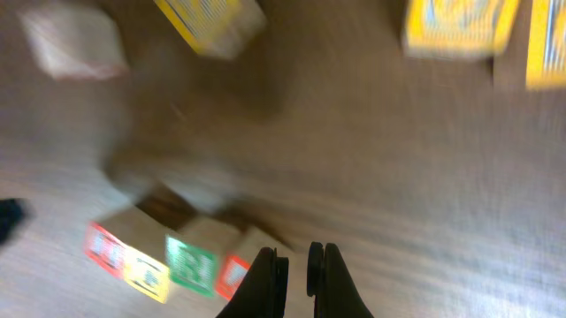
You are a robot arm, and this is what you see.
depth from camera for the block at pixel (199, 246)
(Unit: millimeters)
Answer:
The camera sees the block at pixel (199, 246) at a depth of 155 millimeters.
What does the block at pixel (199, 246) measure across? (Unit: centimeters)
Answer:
From the image, the width of the block at pixel (199, 246) is estimated at 3.3 centimeters.
